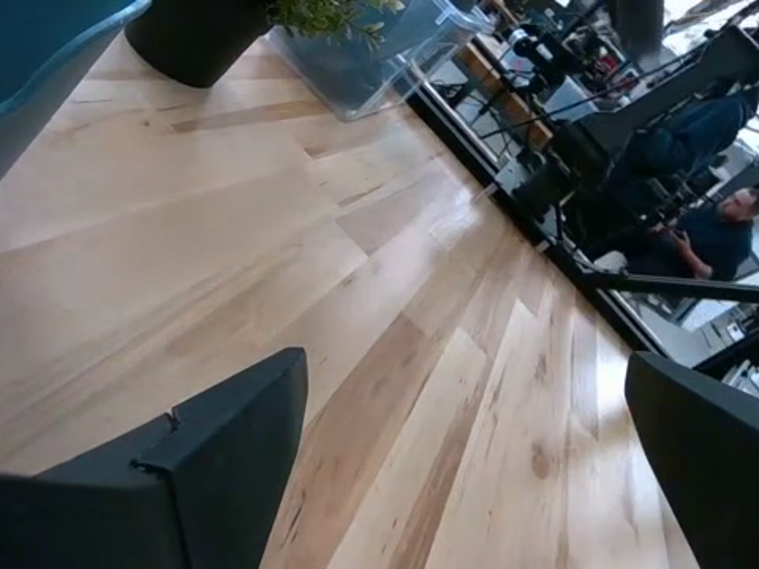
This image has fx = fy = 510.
How far forward until the jaws are level with the potted plant seen at (193, 33)? Use a full sentence.
In the pointing direction, the distance still to close between the jaws and the potted plant seen at (193, 33) is 29.7 cm.
Does reaching the potted plant seen at (193, 33) mean moving the hand left or right? Use a full sentence.
The potted plant seen at (193, 33) is positioned to the gripper's left.
My hand camera: how far up or down to the potted plant seen at (193, 33) from my aim? Use a full sentence.
The gripper's vertical error to the potted plant seen at (193, 33), expressed in its own frame, is 10.2 cm up.
